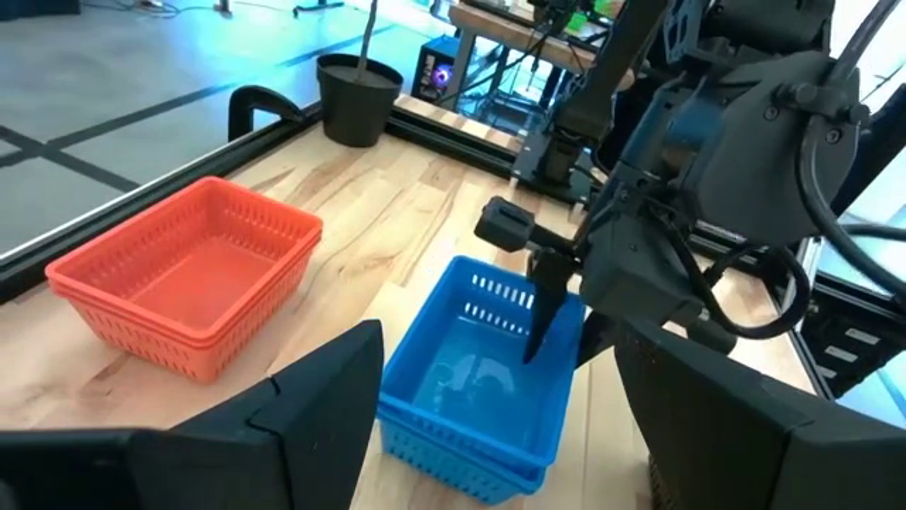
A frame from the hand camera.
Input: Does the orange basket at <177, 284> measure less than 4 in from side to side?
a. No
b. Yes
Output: a
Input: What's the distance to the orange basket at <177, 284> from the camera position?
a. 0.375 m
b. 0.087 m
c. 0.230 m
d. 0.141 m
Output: a
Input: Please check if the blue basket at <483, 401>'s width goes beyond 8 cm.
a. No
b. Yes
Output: b
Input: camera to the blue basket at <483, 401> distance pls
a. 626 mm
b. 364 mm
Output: b
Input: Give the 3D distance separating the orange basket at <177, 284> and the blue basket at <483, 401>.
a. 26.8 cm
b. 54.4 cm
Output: a
